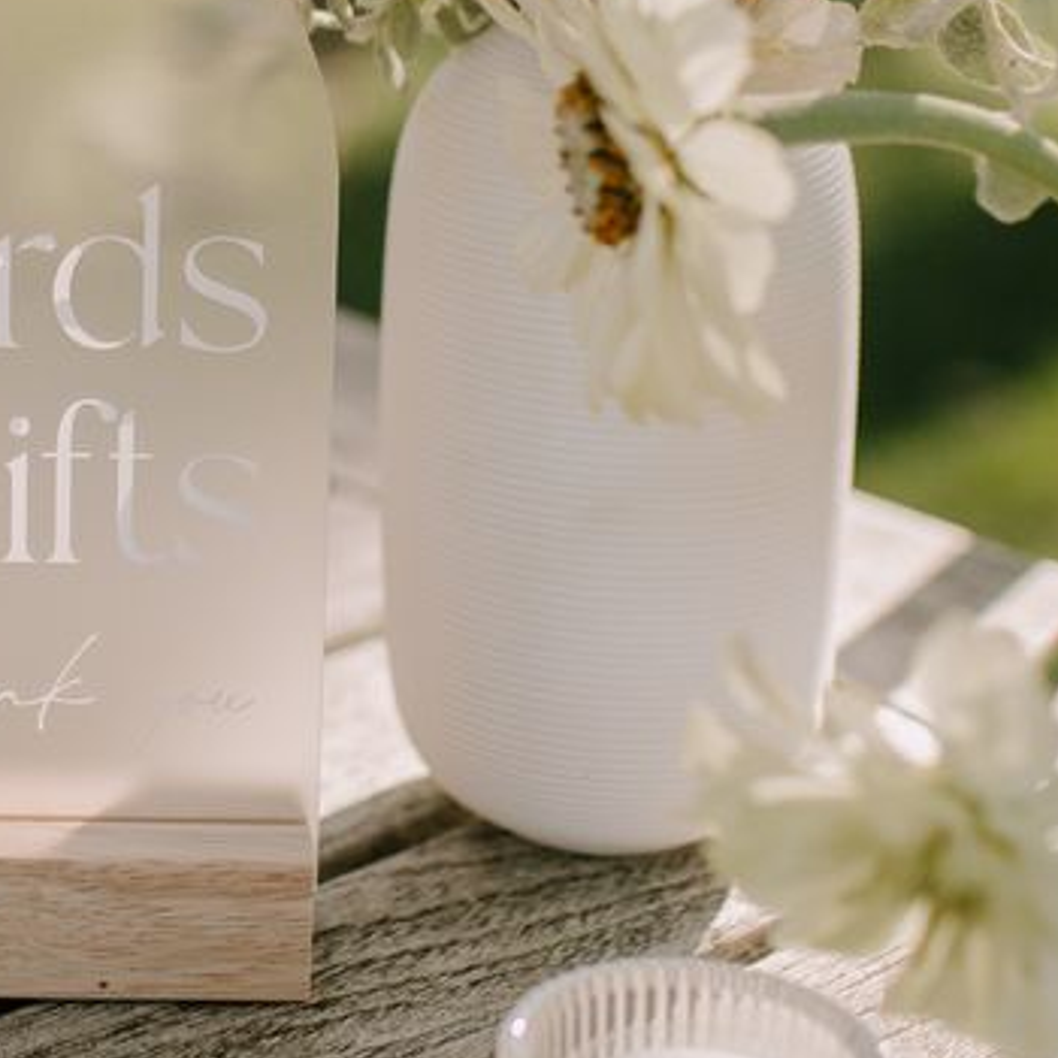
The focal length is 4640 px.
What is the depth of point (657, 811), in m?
0.809
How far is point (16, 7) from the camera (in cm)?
76.5
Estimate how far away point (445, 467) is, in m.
0.810
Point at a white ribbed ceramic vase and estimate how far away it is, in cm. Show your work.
Position in the image: (584, 497)
Endpoints: (518, 40), (624, 850)
Apparent size = √((624 - 518)² + (850 - 40)²) = 817 px
Physical size ≈ 14.1 cm
Depth = focal length · physical size / apparent size = 4640 · 14.1 / 817 = 80.1 cm
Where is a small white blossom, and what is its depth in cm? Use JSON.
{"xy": [962, 853], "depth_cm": 62.1}
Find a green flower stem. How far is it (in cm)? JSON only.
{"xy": [1035, 173], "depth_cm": 71.8}
